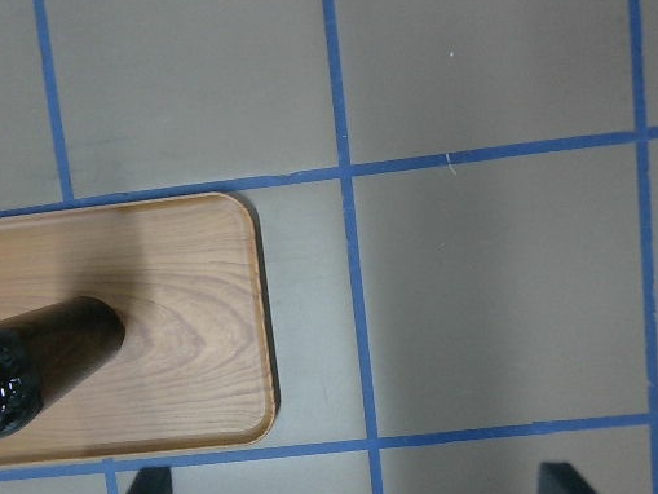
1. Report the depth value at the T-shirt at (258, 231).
not in the image
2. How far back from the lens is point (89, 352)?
45.2 cm
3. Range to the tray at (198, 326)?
52.2 cm
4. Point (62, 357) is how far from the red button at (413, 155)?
not in the image
